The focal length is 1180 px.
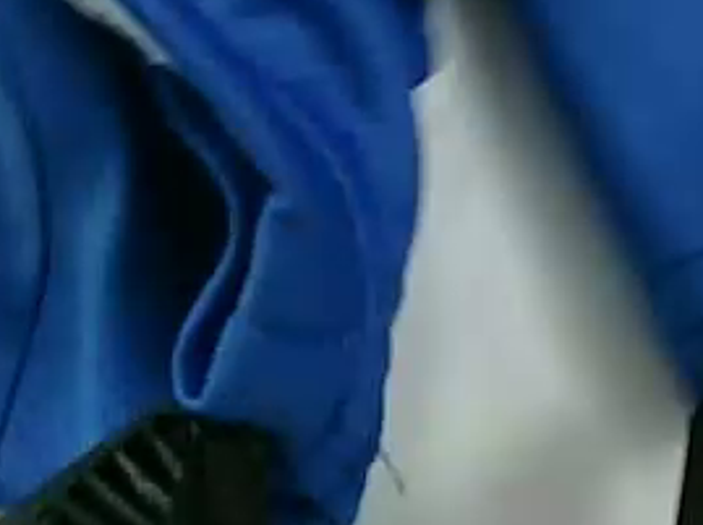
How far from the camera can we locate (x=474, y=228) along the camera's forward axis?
152 millimetres

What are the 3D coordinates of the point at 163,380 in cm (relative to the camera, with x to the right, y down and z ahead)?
(-2.4, 1.5, 14.8)

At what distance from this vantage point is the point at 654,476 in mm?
144

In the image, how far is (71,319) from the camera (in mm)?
152

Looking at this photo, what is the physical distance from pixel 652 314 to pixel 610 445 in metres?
0.02

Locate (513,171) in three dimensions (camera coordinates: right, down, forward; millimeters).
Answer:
(21, -12, 152)

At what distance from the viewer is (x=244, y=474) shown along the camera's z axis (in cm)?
11.9

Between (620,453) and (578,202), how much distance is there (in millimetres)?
32

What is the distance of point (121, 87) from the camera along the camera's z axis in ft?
0.49

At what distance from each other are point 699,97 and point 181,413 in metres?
0.07

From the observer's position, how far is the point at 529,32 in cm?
15.5

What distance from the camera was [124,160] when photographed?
0.488 ft

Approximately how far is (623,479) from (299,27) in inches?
2.69

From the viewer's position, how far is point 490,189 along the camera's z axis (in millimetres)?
153

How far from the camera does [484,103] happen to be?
15.4 cm

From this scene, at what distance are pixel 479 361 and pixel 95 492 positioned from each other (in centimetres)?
5.9

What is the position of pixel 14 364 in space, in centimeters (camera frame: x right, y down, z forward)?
(-4.4, 1.3, 15.5)
